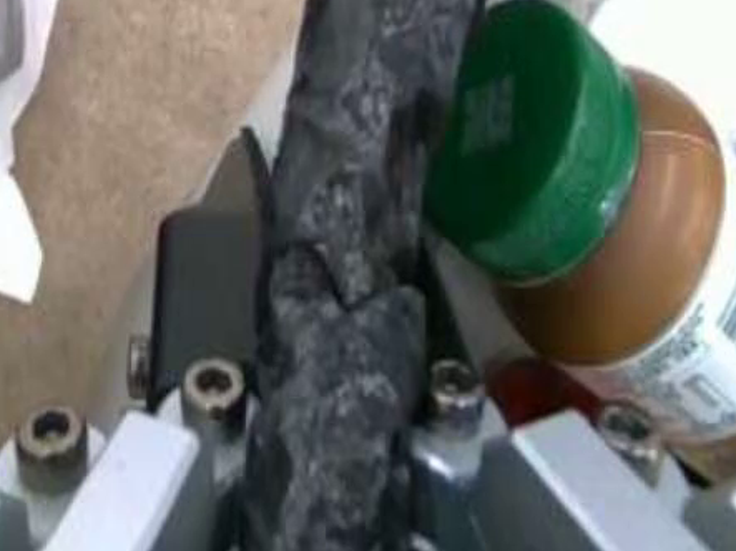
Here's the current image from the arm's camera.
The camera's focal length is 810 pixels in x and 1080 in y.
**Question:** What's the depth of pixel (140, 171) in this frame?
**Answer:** 20.4 in.

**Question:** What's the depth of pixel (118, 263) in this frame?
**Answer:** 19.3 in.

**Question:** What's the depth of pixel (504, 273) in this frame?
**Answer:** 6.8 in.

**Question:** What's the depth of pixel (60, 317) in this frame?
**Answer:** 18.2 in.

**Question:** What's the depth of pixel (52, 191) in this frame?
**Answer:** 18.9 in.

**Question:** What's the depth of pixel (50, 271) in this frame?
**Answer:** 18.4 in.

